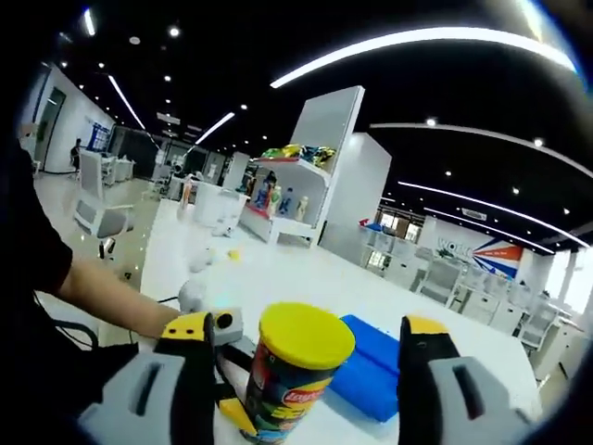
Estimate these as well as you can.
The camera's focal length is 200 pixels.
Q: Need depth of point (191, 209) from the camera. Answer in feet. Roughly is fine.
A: 4 ft
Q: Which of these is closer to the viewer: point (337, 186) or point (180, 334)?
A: point (180, 334)
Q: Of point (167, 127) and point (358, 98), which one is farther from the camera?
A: point (167, 127)
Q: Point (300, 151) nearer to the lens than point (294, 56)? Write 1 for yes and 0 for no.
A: 1
